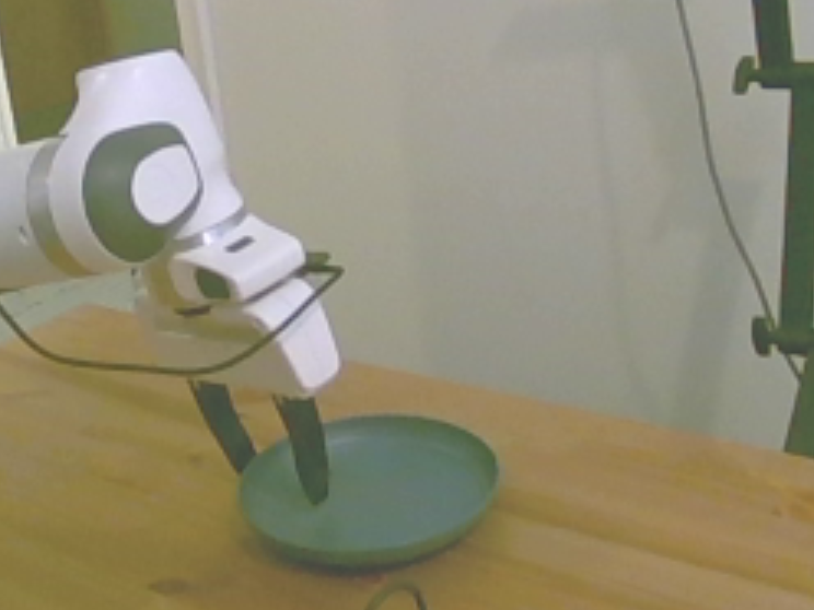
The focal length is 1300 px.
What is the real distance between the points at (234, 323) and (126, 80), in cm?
18.8
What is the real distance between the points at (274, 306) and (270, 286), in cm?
1.4
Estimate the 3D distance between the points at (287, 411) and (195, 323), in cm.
9.7
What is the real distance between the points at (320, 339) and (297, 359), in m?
0.023
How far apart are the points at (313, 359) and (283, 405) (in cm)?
5.9
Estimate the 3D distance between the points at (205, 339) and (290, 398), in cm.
8.3
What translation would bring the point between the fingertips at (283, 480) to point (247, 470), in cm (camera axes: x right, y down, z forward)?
-2.8, -0.1, 2.9
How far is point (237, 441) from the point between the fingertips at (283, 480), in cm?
4.9
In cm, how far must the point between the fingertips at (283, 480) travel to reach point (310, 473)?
5.5
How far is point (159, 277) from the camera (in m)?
0.906
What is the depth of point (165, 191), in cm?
82.6
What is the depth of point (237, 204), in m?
0.914
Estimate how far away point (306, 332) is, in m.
0.872
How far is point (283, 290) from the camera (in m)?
0.876
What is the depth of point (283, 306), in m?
0.868
